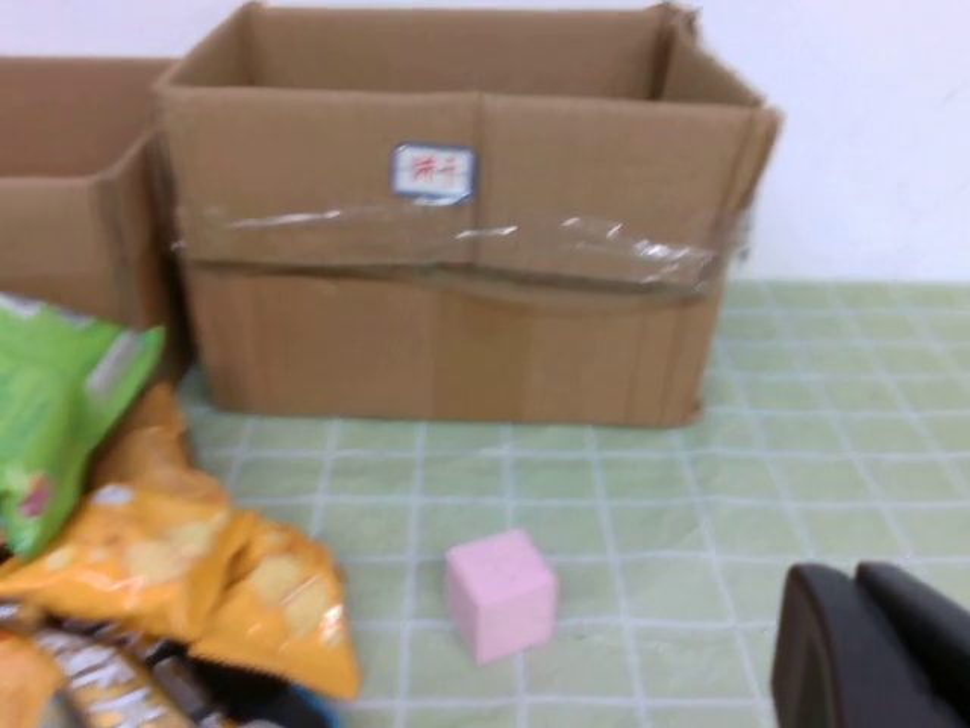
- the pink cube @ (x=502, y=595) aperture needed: 47 mm
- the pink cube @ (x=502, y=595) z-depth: 367 mm
